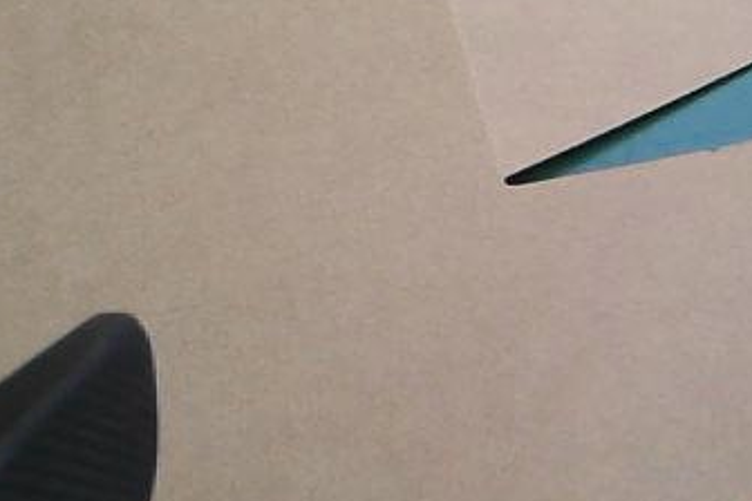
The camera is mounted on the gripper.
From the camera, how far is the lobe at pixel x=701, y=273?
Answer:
The depth of the lobe at pixel x=701, y=273 is 28.1 cm.
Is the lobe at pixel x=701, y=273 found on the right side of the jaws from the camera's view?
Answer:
yes
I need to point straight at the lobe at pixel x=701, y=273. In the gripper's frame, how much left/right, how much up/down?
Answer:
In the tool frame, pointing the fingers straight at the lobe at pixel x=701, y=273 calls for a shift of 5.5 cm right and 6.6 cm down.
